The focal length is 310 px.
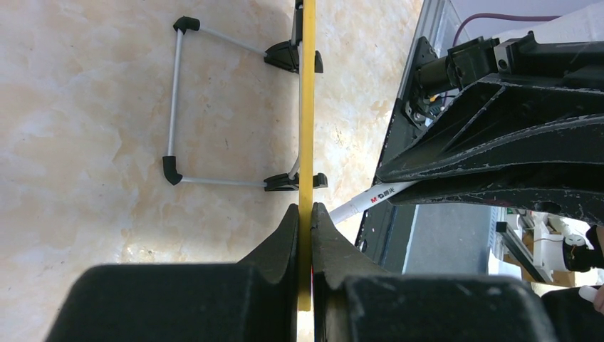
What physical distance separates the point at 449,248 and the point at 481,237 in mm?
185

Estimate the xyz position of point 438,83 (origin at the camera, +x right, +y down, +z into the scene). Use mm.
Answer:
(236, -158, 549)

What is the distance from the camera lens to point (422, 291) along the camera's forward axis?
1.24 inches

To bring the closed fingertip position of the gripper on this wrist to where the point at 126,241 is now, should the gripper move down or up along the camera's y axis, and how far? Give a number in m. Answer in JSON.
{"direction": "down", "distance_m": 0.036}

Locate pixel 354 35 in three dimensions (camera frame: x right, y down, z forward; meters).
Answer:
(0.073, -0.211, 0.475)

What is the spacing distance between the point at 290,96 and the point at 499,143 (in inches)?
10.69

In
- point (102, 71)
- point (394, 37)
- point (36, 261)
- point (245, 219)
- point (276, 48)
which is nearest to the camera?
point (36, 261)

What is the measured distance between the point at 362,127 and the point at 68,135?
360mm

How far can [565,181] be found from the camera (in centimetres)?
13.0

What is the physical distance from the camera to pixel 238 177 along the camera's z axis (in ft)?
1.039

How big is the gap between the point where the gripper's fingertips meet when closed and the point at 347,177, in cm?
29.0

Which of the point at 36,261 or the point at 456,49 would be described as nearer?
the point at 36,261

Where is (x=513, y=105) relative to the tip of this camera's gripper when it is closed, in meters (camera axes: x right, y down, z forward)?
(0.105, -0.053, 0.006)

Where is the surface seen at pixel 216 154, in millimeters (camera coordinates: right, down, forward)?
(-89, -16, 302)

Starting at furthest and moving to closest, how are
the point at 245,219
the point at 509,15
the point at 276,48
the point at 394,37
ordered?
1. the point at 509,15
2. the point at 394,37
3. the point at 276,48
4. the point at 245,219

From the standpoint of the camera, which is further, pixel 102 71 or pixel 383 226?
pixel 383 226

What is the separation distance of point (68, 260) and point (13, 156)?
79 millimetres

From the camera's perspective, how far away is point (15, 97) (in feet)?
0.677

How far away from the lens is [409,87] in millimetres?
563

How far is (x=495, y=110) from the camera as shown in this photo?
0.526 ft

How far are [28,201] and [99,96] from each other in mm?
90

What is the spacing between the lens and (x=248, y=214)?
0.321 metres

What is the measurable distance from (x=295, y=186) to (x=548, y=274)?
1.086 m

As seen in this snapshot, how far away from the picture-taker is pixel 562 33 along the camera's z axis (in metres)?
0.396

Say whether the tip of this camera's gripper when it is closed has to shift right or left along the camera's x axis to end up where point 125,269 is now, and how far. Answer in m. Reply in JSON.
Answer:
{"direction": "left", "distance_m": 0.020}

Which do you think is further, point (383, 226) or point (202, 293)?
point (383, 226)

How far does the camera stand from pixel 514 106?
0.155 meters
